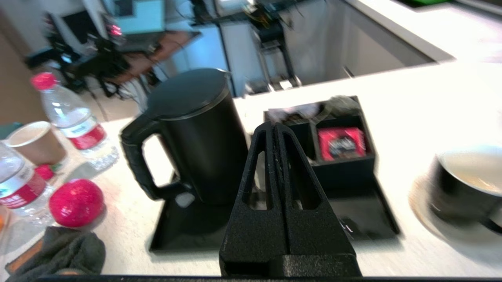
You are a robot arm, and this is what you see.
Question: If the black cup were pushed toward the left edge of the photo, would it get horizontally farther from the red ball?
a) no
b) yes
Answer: a

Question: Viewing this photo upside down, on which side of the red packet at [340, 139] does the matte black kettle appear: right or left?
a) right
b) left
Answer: a

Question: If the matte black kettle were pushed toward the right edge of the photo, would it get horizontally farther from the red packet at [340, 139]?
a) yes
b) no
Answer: b

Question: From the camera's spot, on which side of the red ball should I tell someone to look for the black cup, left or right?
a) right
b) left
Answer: a

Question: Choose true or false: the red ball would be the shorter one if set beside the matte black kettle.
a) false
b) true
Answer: b

